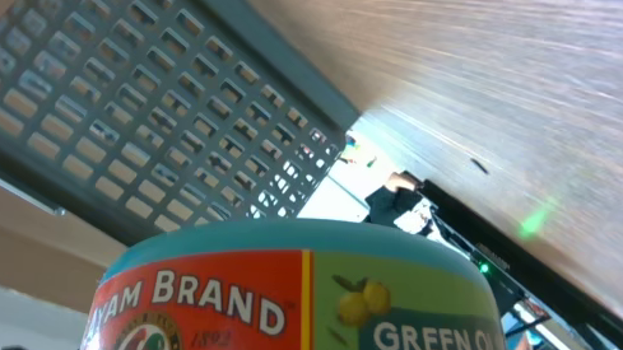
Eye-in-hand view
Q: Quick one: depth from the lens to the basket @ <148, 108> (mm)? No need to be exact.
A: 405 mm
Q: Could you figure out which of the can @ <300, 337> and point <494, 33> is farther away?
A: point <494, 33>
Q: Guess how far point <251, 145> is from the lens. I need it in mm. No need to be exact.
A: 448 mm
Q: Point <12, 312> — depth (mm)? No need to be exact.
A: 2320 mm
